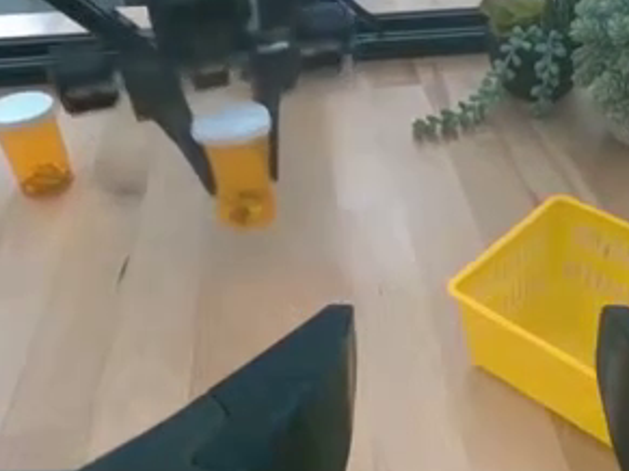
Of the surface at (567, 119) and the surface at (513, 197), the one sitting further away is the surface at (567, 119).
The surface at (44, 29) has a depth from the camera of 76 cm.
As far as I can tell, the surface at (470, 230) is 47 cm from the camera.
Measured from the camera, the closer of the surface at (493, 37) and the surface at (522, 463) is the surface at (522, 463).
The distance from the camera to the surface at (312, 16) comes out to 43 cm.
